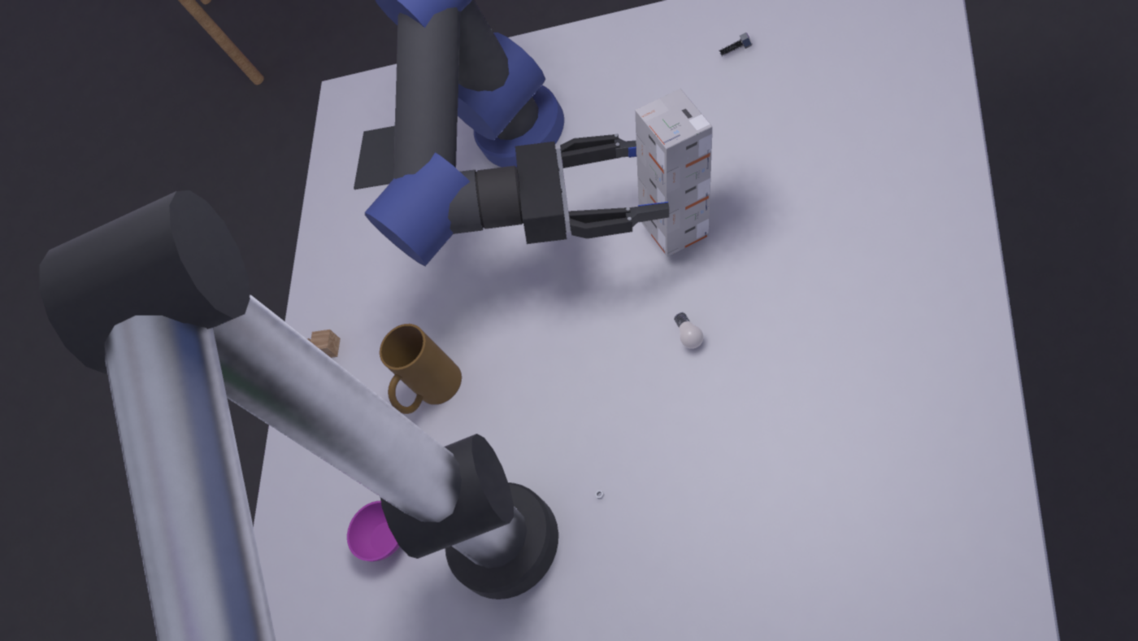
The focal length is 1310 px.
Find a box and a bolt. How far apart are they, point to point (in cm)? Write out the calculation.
Box: at (675, 169), depth ≈ 157.2 cm
Bolt: at (736, 45), depth ≈ 184.4 cm
Gap across the image ≈ 23.3 cm
Depth gap = 184.4 - 157.2 = 27.2 cm
Distance = √(gap across the image² + depth gap²) = √(23.3² + 27.2²) = 35.8 cm
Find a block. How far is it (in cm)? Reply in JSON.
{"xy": [326, 342], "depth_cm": 184.3}
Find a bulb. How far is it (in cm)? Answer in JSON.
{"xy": [688, 331], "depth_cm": 163.7}
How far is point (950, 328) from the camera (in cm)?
154.4
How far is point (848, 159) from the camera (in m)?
1.705
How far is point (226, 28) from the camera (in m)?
3.314
